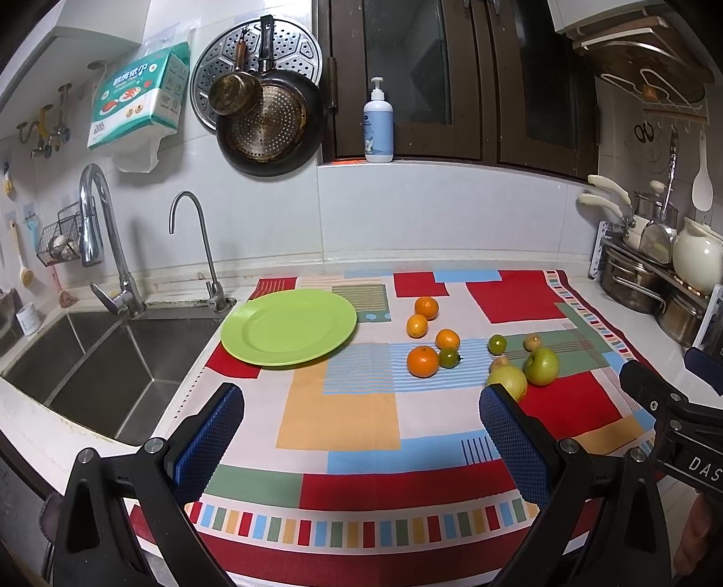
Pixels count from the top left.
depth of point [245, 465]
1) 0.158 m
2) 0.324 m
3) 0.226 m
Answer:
3
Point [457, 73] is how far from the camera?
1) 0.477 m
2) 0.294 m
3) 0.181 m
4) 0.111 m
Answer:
1
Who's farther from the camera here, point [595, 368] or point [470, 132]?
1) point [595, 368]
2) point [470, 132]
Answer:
2
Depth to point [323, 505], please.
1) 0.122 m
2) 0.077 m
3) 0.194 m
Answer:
3
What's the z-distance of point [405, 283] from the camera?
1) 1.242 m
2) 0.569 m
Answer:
2
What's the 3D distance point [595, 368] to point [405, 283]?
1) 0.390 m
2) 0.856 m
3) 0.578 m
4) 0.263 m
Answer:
1
